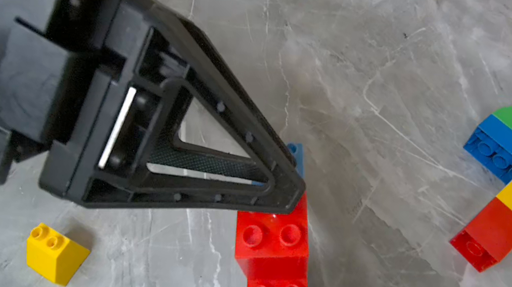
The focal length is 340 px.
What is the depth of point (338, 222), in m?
0.292
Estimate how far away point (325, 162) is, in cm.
31.8
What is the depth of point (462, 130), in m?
0.328
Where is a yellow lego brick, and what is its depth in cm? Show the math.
Pixel: (54, 254)
Opposite edges: (41, 275), (64, 236)
Size in pixels = sqrt((64 - 41)^2 + (275 - 236)^2) = 45 px
Physical size: about 3.6 cm
Depth = focal length * physical size / size in pixels = 340 * 3.6 / 45 = 27.2 cm
